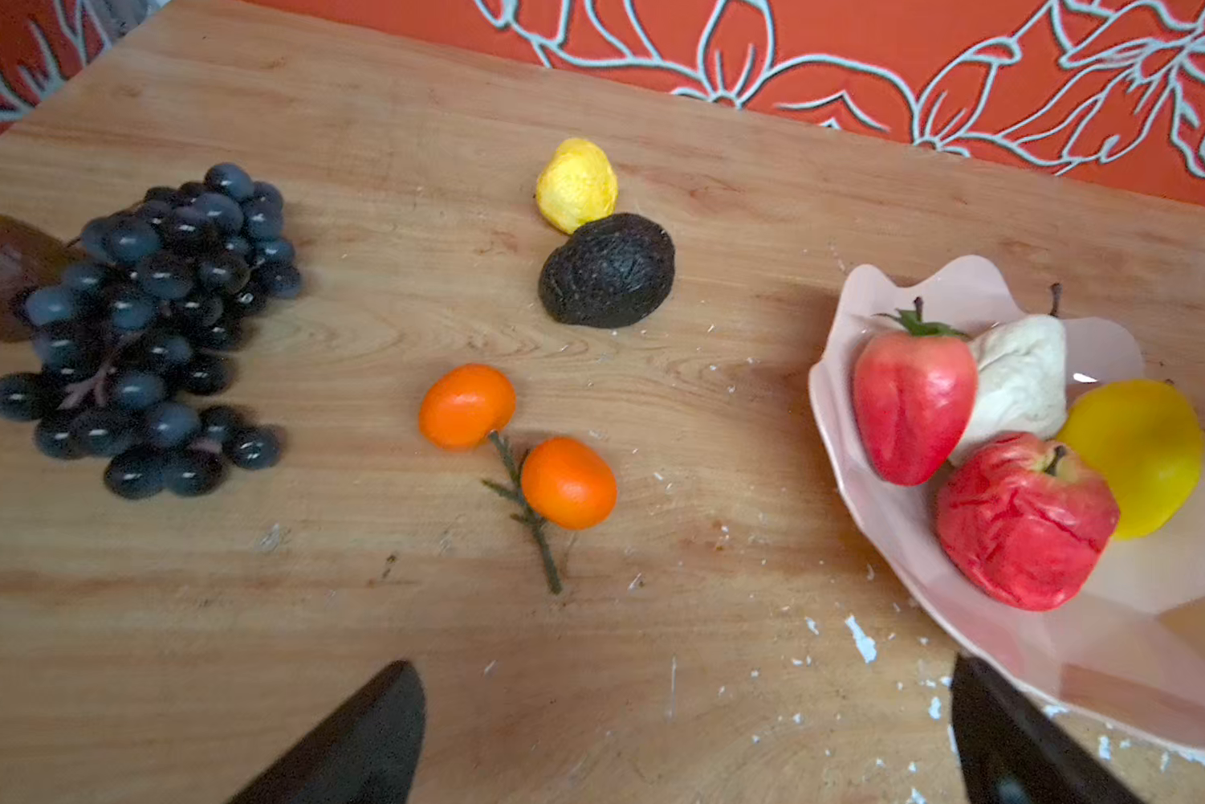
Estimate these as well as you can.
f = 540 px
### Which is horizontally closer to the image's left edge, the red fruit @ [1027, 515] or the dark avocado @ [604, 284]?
the dark avocado

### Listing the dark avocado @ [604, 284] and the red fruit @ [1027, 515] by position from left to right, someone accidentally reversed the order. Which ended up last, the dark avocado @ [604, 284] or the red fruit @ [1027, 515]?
the dark avocado

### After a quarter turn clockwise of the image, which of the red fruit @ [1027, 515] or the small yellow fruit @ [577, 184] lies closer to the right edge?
the small yellow fruit

